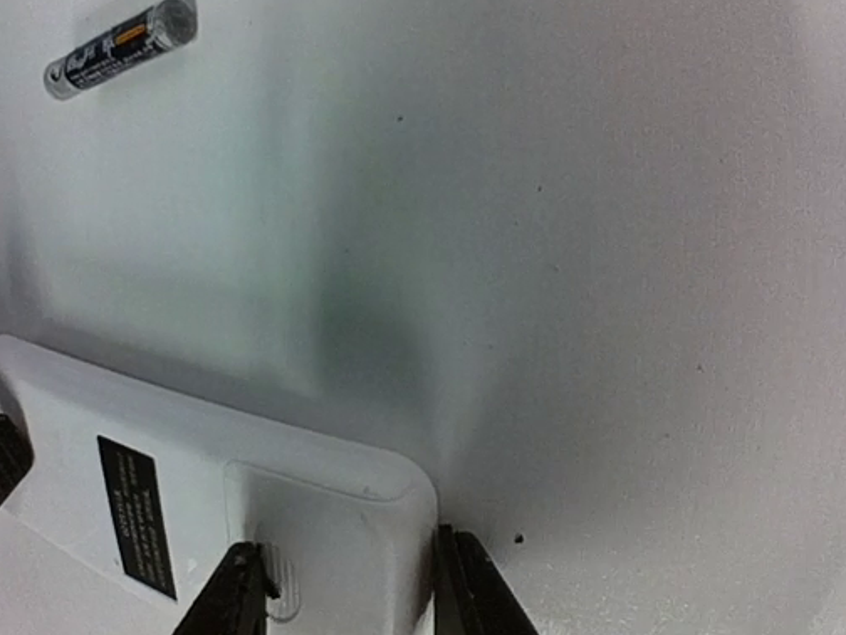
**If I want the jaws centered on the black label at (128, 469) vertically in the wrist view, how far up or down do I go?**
Up by 0.9 cm

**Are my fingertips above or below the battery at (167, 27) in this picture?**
Below

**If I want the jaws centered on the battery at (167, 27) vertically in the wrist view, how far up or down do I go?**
Up by 8.6 cm

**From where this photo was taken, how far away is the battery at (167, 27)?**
9.7 cm

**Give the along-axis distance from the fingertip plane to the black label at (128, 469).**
1.5 cm

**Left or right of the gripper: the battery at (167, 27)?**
Left

